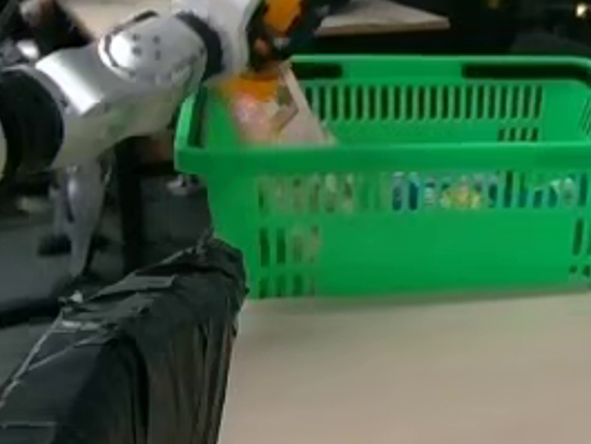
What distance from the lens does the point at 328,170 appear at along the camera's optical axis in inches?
25.41

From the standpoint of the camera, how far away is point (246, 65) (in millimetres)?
656

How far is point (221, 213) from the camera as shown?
66.7 cm

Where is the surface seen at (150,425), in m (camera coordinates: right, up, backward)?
(-0.012, -0.017, -0.076)

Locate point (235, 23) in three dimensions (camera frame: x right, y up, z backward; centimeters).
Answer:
(-3.9, 13.4, -60.9)

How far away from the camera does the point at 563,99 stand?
34.99 inches

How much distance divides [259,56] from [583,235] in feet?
0.962

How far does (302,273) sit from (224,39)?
7.71 inches

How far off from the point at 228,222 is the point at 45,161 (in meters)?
0.188

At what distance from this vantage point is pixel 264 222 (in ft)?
2.234

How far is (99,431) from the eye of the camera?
0.068 m

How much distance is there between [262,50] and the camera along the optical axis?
2.113 ft

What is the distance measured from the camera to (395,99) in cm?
87.8

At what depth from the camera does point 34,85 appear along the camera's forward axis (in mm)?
507

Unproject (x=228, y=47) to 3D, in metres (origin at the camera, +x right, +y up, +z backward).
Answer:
(-0.044, 0.120, -0.621)
